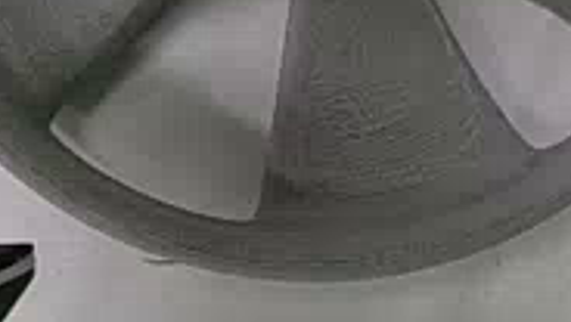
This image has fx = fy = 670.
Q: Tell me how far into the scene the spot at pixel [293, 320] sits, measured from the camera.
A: The spot at pixel [293, 320] has a depth from the camera of 24.8 cm.
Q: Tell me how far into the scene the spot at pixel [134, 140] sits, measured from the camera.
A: The spot at pixel [134, 140] has a depth from the camera of 24.5 cm.
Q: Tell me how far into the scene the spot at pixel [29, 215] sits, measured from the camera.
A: The spot at pixel [29, 215] has a depth from the camera of 25.2 cm.
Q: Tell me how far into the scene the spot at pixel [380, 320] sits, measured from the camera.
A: The spot at pixel [380, 320] has a depth from the camera of 24.6 cm.
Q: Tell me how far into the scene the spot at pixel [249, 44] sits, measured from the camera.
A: The spot at pixel [249, 44] has a depth from the camera of 24.3 cm.
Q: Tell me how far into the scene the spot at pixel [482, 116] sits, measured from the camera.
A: The spot at pixel [482, 116] has a depth from the camera of 22.2 cm.
